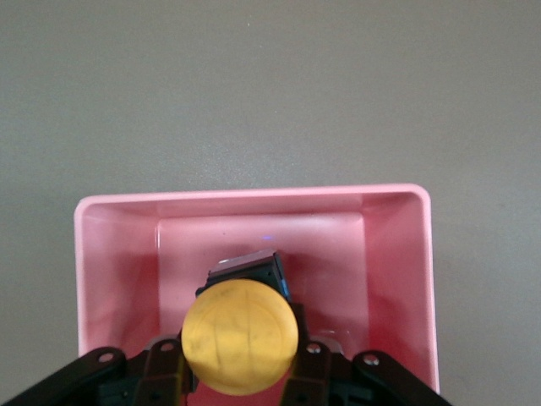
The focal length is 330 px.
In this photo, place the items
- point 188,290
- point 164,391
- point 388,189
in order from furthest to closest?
point 188,290
point 388,189
point 164,391

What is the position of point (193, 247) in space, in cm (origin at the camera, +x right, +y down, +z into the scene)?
(-4.8, 2.6, 19.8)

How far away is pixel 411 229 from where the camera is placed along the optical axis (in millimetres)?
144

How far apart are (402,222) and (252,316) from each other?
83 mm

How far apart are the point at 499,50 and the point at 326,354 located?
215mm

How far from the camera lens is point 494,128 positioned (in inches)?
8.00

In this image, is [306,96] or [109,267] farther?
[306,96]

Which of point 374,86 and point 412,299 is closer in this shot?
point 412,299

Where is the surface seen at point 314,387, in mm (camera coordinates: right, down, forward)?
(11, 50, 89)

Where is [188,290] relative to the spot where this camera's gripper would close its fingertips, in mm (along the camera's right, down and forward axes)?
(-40, -8, 34)

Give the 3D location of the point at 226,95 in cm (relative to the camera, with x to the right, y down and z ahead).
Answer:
(-2.9, -6.8, 20.5)

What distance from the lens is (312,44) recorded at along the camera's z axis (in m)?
0.206

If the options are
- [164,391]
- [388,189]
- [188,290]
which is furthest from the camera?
[188,290]

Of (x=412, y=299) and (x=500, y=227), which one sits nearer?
(x=412, y=299)

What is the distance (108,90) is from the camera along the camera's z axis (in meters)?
0.205

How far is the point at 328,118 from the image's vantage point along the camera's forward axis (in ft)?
0.669

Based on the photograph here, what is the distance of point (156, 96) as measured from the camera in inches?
8.07

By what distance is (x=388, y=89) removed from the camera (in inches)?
8.04

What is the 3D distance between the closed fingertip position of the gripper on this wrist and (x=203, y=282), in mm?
48

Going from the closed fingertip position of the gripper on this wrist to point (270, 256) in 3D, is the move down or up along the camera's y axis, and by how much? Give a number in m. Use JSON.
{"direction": "up", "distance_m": 0.033}

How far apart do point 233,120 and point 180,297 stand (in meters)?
0.113

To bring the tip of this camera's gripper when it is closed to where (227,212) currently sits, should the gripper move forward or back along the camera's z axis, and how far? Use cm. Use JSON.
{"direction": "forward", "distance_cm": 2.1}

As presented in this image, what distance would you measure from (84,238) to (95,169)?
0.089 meters

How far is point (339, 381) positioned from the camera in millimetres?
105

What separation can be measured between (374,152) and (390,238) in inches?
2.45

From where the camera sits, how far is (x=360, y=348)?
0.198 meters
